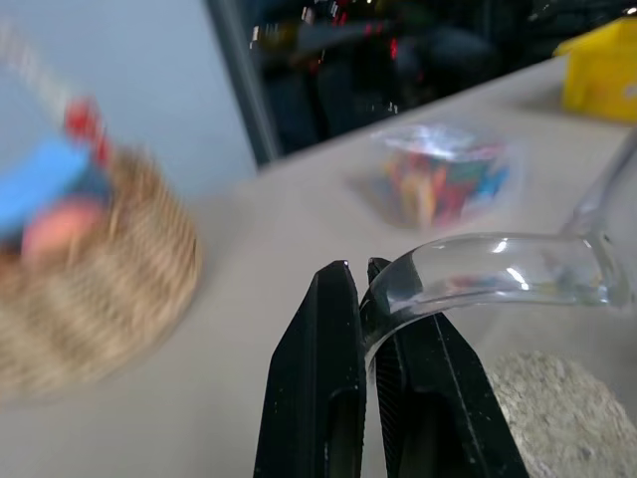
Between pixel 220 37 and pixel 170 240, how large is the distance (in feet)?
1.518

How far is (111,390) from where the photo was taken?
25.8 cm

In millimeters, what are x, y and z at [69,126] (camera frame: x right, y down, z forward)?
(-135, -62, 209)

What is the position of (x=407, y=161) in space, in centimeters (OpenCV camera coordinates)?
(7.5, -6.7, 33.2)

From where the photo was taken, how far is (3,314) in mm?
211

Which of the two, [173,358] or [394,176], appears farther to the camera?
[394,176]

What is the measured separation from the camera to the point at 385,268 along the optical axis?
8.1 cm

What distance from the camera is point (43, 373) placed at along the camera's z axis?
0.756 feet

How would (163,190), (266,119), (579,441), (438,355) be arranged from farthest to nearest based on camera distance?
1. (266,119)
2. (163,190)
3. (579,441)
4. (438,355)

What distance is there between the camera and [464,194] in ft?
1.005

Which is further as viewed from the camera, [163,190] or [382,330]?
[163,190]

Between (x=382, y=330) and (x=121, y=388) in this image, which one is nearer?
(x=382, y=330)

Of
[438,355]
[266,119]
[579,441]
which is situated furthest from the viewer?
[266,119]

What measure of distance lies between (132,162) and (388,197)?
8.67 inches

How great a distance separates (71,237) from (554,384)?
0.282 meters

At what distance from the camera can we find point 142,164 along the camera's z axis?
30.2cm

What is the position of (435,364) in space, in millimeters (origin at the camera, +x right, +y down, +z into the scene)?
(19, 20, 63)

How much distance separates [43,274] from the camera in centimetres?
21.6

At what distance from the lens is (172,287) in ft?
0.913

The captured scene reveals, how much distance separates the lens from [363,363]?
2.46 inches

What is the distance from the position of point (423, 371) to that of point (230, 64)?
26.46 inches

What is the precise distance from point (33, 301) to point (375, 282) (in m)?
0.221

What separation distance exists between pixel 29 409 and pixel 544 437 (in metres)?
0.310
